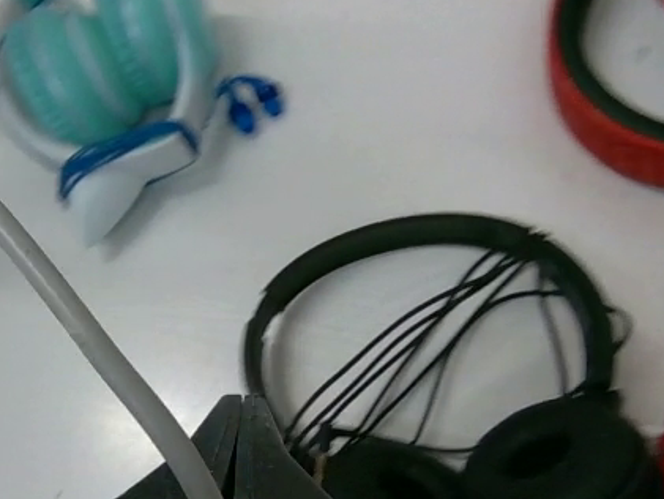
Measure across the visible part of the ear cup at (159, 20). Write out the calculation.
Real span ≈ 5.5 cm
Opposite edges: (109, 39), (204, 4)
Span in pixels = √((204 − 109)² + (39 − 4)²) = 101 px
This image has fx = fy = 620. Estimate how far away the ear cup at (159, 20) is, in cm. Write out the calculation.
Distance = focal length × real span / span in pixels = 620 × 5.5 / 101 = 33.8 cm
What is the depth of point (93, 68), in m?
0.330
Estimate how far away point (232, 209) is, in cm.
35.5
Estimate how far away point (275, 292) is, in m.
0.306
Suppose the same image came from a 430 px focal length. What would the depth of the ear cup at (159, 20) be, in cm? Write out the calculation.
Distance = focal length × real span / span in pixels = 430 × 5.5 / 101 = 23.4 cm
